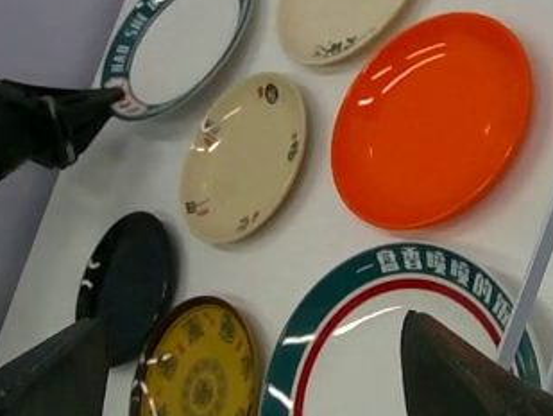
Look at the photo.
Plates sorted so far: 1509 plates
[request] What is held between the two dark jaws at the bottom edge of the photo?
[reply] Nothing that can be seen.
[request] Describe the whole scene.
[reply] Several plates in different colours and patterns are spread out on a white surface, including orange, cream, black, mustard-yellow and green-rimmed white ones. Dark gripper jaws show at the bottom corners, and another black device reaches in from the upper left. A thin, pale rod-like object crosses the right edge.
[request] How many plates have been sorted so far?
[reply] So far, 1509 plates have been sorted.
[request] Can you estimate how wide the orange-red plate at 433,119 actually is (cm)? Just the number.
[reply] 15.1
[request] What is the distance between the amber plate at 195,390 and the orange-red plate at 433,119, measured point to point (cm)? Just the number.
[reply] 27.5
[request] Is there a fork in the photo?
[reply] No, there is no fork in view.
